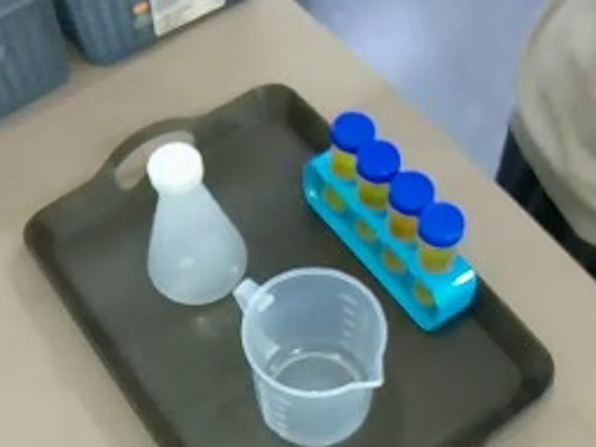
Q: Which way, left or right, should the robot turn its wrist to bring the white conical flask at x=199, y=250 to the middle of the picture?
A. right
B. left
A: B
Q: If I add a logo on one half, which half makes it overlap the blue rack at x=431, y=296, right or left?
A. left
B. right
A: B
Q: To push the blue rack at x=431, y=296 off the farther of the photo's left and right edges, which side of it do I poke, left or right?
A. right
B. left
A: A
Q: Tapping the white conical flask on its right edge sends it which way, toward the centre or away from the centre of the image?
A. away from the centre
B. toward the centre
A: A
